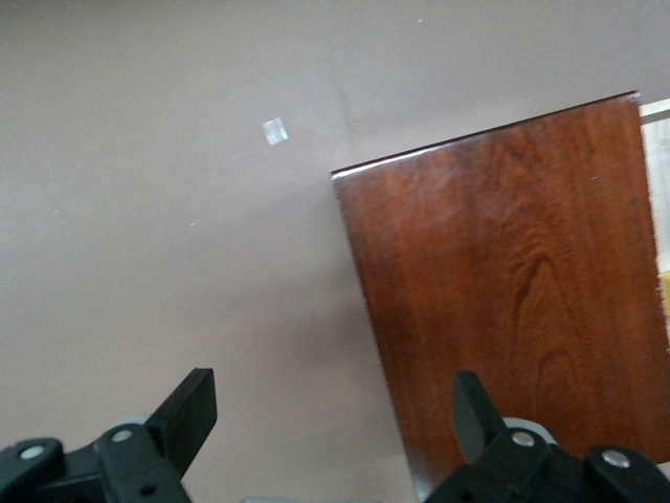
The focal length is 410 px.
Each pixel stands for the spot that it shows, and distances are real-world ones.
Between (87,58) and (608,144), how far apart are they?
0.590 metres

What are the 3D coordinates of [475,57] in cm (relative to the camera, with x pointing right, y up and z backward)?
(17.5, 25.2, -51.1)

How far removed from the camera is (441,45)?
509mm

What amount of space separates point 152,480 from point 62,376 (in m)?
0.624

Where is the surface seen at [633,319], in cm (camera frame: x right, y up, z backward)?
(26.2, -5.6, -35.5)

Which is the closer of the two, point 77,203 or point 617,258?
point 617,258

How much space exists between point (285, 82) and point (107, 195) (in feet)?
0.917

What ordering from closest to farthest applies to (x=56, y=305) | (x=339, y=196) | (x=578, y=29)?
(x=339, y=196)
(x=578, y=29)
(x=56, y=305)

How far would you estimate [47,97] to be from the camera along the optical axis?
51.7 centimetres

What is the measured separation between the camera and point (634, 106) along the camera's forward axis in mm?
325

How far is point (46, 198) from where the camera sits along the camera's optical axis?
538mm

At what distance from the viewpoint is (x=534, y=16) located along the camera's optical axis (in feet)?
1.652

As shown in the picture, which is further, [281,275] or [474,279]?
[281,275]

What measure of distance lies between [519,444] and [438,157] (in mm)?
263

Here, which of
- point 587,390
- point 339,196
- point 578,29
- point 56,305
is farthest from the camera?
point 56,305

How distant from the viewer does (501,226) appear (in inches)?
13.38

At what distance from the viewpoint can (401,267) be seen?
34.5cm

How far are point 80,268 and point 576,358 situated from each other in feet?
1.988

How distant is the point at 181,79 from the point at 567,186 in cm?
46.1

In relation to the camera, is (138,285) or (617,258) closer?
(617,258)

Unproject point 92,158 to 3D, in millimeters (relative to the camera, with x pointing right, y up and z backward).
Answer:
(-323, 128, -530)

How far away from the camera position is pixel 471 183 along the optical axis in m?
0.333

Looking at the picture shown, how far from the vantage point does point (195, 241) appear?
54.9 centimetres
